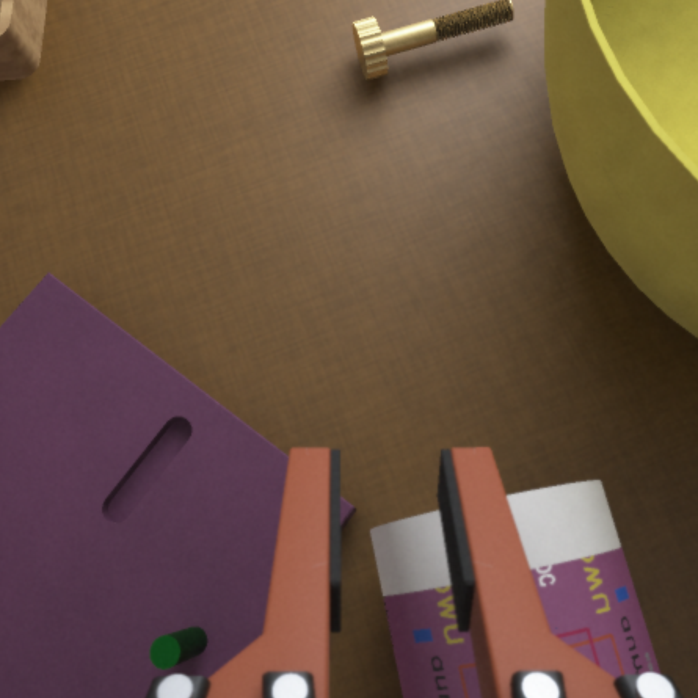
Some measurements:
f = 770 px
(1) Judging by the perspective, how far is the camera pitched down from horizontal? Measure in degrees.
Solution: 74
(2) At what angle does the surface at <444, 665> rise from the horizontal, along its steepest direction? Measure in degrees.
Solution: 39
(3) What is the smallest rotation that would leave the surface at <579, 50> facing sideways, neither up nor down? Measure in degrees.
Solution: 1
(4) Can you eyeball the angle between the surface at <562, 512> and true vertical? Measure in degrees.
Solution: 62
